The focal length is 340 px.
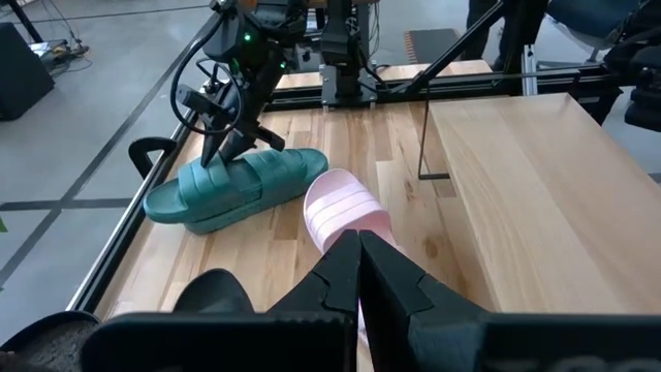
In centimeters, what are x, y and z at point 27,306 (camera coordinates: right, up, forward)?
(-141.1, -54.2, 153.1)

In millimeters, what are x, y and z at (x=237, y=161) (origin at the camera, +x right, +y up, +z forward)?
(-158, 45, 554)

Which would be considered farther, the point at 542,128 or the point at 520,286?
the point at 542,128

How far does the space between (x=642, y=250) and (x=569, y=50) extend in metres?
2.97

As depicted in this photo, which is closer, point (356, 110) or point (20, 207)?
point (356, 110)

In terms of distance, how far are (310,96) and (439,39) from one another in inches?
94.52

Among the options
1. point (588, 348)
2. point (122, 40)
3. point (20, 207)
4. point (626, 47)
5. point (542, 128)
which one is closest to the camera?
point (588, 348)

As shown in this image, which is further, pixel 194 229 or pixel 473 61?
pixel 473 61

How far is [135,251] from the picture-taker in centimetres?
53.1

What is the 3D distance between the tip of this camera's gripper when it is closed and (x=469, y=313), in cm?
5.5

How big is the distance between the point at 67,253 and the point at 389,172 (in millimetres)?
1913

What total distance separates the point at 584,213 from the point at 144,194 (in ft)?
2.15

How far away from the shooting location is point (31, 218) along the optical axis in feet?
6.47

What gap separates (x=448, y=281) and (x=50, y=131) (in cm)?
338.1

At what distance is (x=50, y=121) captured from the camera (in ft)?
9.21

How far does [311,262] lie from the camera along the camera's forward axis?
1.598 ft

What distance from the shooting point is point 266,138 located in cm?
51.8

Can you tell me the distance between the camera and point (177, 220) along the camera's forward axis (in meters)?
0.49

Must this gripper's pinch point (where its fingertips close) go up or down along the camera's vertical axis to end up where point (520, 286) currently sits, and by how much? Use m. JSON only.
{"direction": "down", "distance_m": 0.062}

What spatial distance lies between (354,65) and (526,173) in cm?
47.2

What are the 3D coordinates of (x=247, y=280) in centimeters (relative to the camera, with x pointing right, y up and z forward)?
(-12.1, -13.0, 47.5)

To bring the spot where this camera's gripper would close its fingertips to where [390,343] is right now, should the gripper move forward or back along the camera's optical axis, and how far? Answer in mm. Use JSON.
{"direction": "back", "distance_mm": 39}

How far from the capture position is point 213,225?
1.754ft

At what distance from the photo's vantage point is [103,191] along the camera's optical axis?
208.7 centimetres

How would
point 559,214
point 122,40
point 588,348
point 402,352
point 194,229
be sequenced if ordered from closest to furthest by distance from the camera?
1. point 588,348
2. point 402,352
3. point 559,214
4. point 194,229
5. point 122,40

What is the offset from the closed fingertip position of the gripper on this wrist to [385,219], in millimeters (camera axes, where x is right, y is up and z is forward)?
(58, -20, 320)

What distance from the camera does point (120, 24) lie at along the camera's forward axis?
14.792 feet
